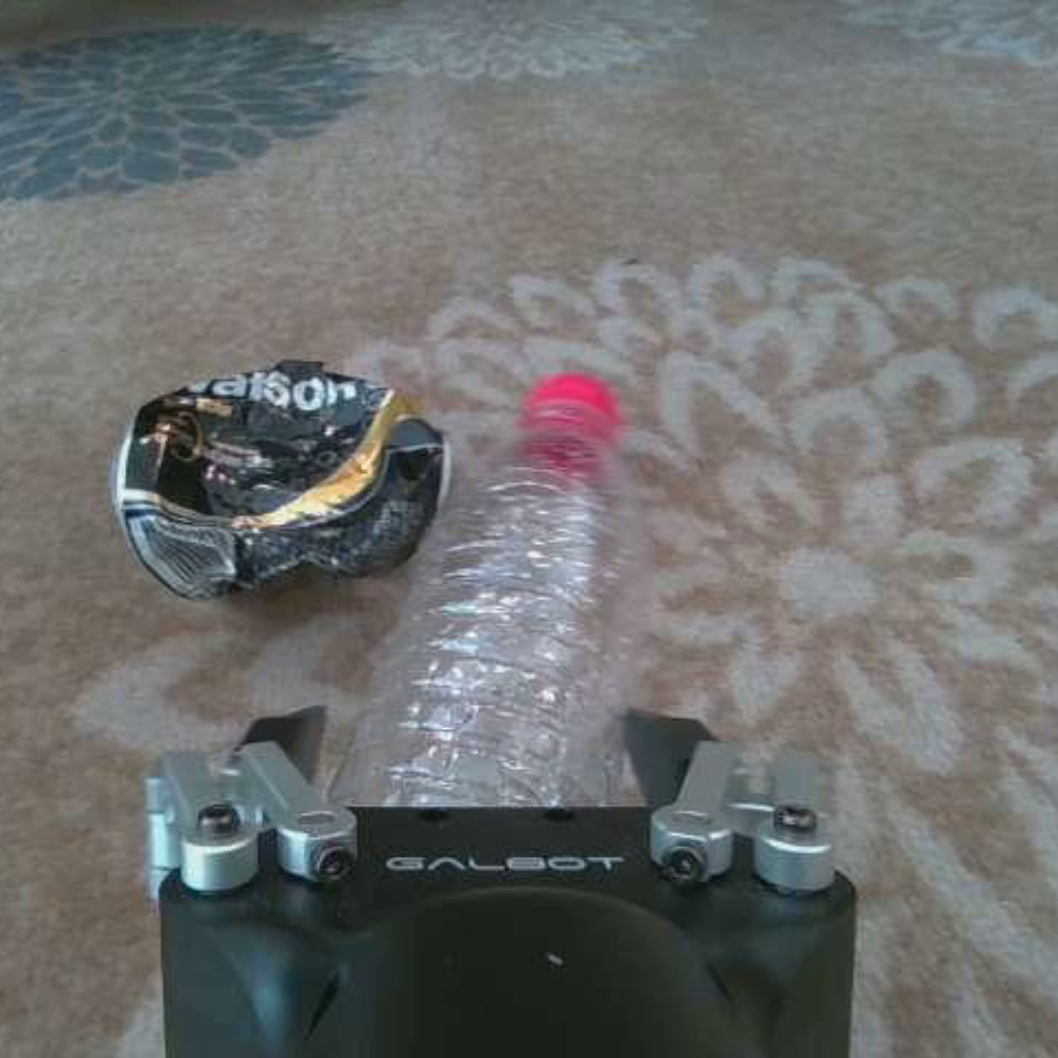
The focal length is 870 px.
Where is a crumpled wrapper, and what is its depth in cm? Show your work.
Position in the image: (276, 503)
Edges: (113, 500), (451, 449)
Size in pixels = √((451 - 113)² + (500 - 449)²) = 342 px
Actual size ≈ 10.0 cm
Depth = focal length · actual size / size in pixels = 870 · 10.0 / 342 = 25.4 cm
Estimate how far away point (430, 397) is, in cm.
35.5
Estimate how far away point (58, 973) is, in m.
0.20
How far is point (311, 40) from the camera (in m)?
0.73
